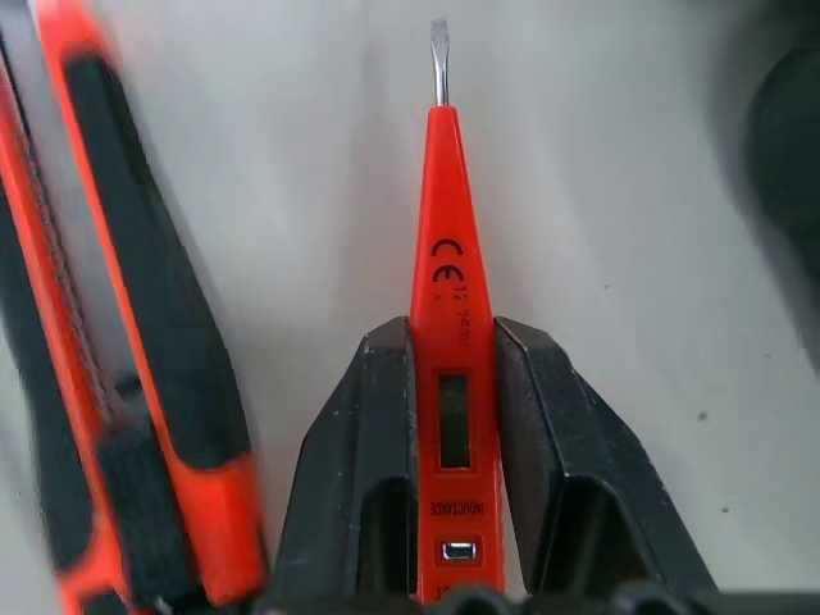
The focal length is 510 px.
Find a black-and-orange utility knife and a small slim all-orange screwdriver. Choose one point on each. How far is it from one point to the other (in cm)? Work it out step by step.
Black-and-orange utility knife: pixel (122, 320), depth ≈ 9.4 cm
Small slim all-orange screwdriver: pixel (443, 294), depth ≈ 8.9 cm
Offset in the image plane ≈ 6.0 cm
Depth offset = 9.4 - 8.9 = 0.5 cm
Distance = sqrt(offset in the image plane^2 + depth offset^2) = sqrt(6.0^2 + 0.5^2) = 6.0 cm
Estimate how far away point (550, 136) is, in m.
0.105
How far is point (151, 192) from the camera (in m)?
0.097
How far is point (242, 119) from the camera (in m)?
0.104
